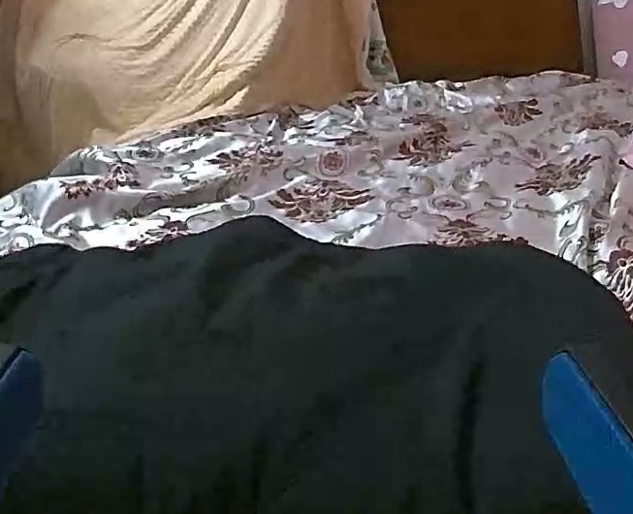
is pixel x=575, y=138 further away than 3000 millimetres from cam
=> No
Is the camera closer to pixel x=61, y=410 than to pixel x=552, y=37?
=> Yes
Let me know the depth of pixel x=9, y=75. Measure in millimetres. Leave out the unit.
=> 1489
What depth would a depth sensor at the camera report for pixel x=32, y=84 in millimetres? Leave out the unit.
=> 1463
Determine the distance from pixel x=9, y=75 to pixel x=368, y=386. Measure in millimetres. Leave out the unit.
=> 1592
